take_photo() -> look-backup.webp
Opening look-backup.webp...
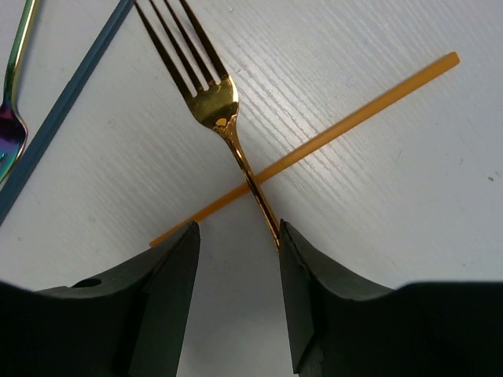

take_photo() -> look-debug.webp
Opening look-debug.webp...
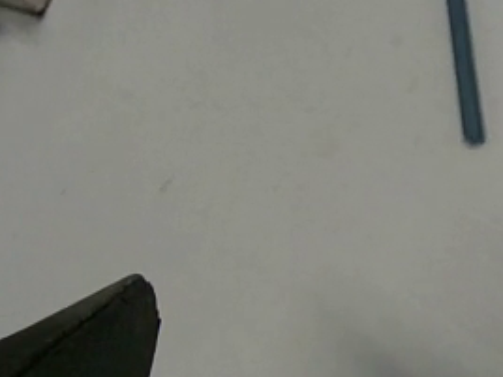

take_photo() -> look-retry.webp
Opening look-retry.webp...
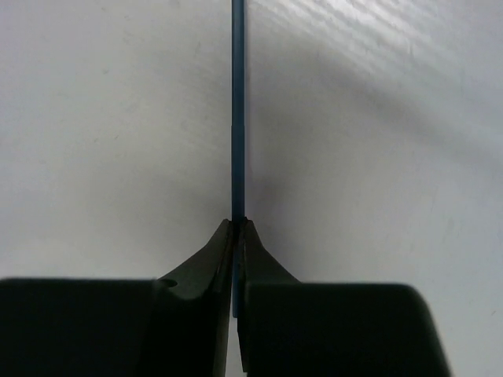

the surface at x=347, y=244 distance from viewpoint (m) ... 0.160
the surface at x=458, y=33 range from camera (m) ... 0.115
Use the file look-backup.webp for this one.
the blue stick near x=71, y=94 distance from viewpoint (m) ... 0.160
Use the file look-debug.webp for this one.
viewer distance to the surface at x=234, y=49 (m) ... 0.316
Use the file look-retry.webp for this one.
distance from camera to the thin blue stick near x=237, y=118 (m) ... 0.140
